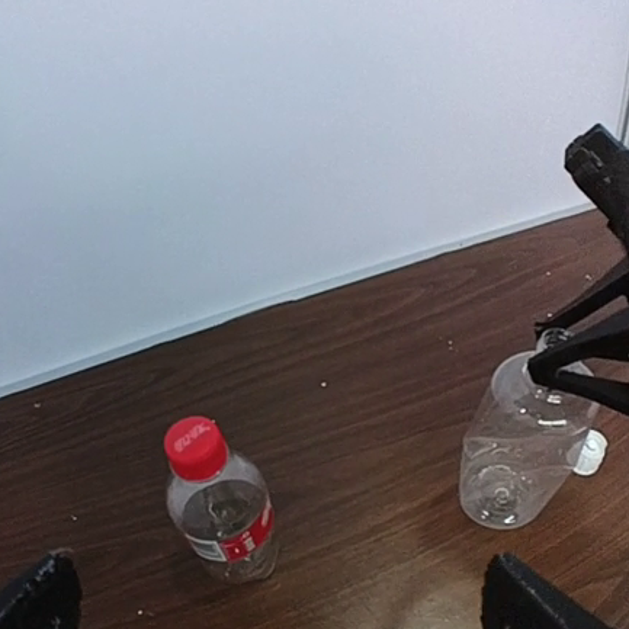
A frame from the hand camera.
Query: If a cloth is pulled across the picture starting from the right edge, which gets covered first: the white cap at [584, 471] or the bottle at [220, 504]?
Result: the white cap
Query: If sunlight bounced off a mirror at the white cap at [584, 471] and landed on the bottle at [220, 504], which way in the frame would the reflected light travel, right or left?
Result: left
Query: Suppose the red cap at [196, 449] gets nudged to the left in the picture; would it end up more centred?
Result: no
